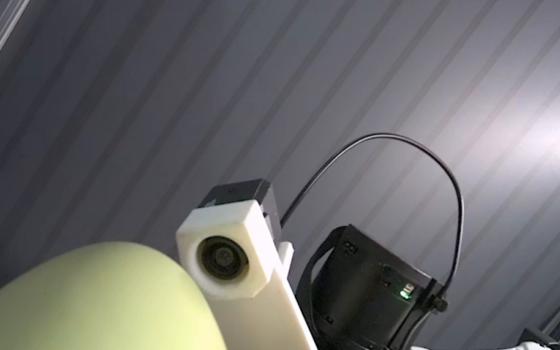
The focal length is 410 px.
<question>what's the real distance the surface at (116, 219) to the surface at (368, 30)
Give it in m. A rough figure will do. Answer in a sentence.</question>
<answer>In the real scene, the surface at (116, 219) and the surface at (368, 30) are separated by 0.48 meters, point to point.</answer>
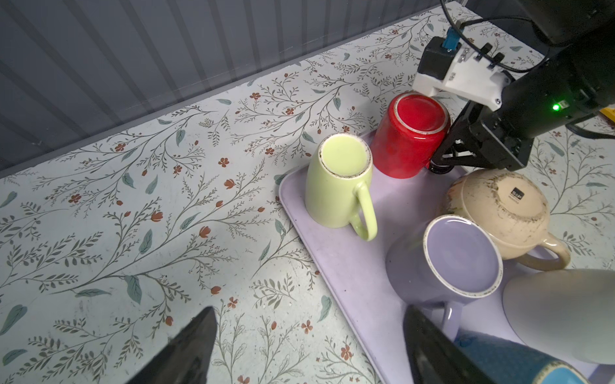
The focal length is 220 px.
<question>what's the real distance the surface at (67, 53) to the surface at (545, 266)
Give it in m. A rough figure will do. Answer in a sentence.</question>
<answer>In the real scene, the surface at (67, 53) and the surface at (545, 266) are separated by 0.67 meters, point to point.</answer>
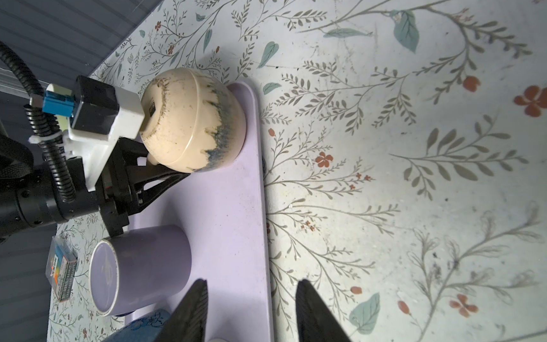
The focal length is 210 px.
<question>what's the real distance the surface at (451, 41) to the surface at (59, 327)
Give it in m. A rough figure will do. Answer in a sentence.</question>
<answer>In the real scene, the surface at (451, 41) and the surface at (59, 327) are separated by 0.84 meters, point to point.</answer>
